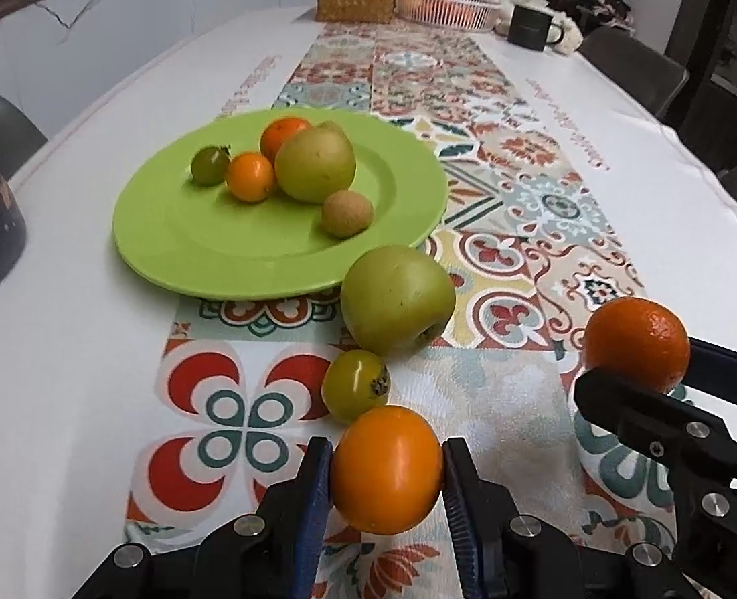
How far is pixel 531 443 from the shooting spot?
0.162 m

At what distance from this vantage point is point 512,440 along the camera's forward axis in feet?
0.535

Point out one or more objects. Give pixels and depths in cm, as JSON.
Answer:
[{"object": "smooth orange fruit", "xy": [387, 469], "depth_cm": 9.7}, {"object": "black mug", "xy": [531, 25], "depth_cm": 67.1}, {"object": "green plate", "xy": [177, 238], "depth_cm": 22.2}, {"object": "small green tomato", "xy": [354, 385], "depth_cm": 15.1}, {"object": "large green apple", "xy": [316, 166], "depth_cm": 22.5}, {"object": "white basket", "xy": [444, 5], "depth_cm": 69.8}]

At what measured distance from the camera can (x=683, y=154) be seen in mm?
443

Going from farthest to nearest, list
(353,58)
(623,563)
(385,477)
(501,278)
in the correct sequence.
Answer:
(353,58), (501,278), (385,477), (623,563)

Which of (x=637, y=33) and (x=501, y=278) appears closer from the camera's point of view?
(x=501, y=278)

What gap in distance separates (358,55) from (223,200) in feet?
1.320

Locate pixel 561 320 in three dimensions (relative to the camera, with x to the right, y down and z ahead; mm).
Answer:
(106, 10, 210)

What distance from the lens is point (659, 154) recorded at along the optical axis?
41.7cm

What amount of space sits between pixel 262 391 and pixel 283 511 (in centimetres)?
9.5

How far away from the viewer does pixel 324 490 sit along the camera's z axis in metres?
0.100

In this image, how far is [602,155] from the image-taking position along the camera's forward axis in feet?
1.214

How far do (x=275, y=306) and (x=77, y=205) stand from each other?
21.8 centimetres

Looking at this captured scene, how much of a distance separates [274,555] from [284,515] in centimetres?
1.2

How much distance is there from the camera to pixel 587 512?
140 millimetres

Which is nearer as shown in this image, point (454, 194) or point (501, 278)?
point (501, 278)

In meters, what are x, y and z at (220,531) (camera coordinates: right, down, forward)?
(-0.031, 0.047, 0.071)

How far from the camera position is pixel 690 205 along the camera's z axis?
0.336 meters
